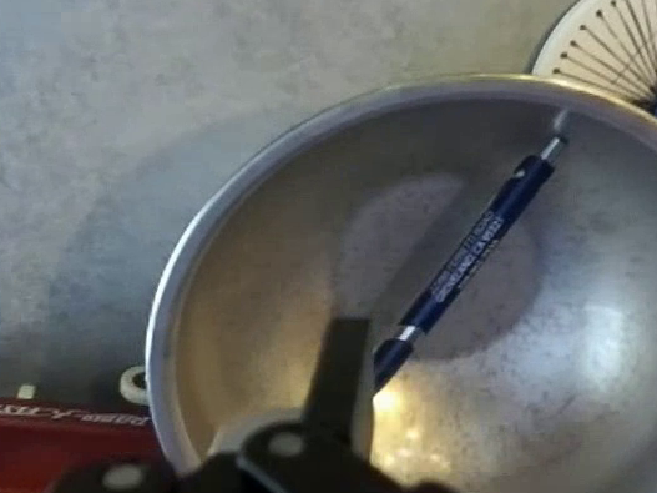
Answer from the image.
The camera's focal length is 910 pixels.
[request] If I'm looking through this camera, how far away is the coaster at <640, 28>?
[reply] 31.6 centimetres
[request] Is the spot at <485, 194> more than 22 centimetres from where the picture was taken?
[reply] Yes
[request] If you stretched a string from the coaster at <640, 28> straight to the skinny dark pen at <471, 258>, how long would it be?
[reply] 10.3 centimetres
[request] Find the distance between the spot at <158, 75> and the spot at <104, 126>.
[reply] 2.7 centimetres
